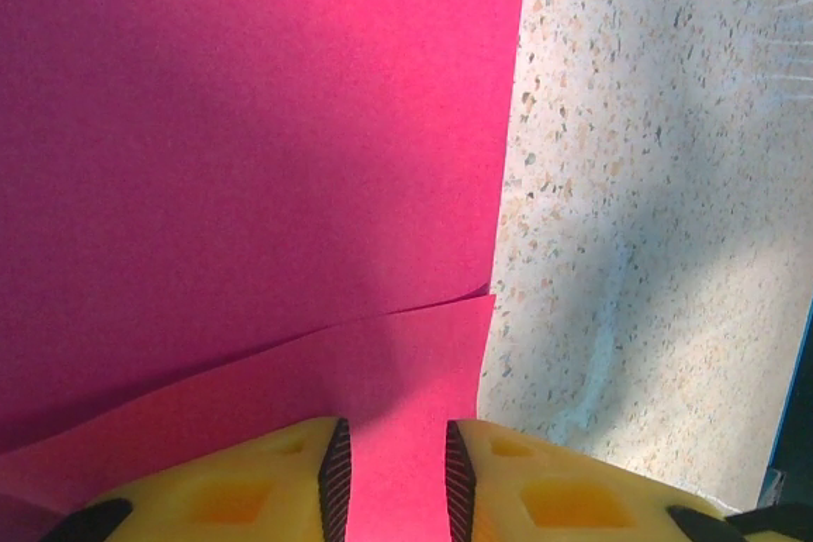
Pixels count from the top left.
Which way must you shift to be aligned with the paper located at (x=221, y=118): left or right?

Left for the paper located at (x=221, y=118).

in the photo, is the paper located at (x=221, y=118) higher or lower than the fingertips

In the photo, the paper located at (x=221, y=118) appears higher than the fingertips.

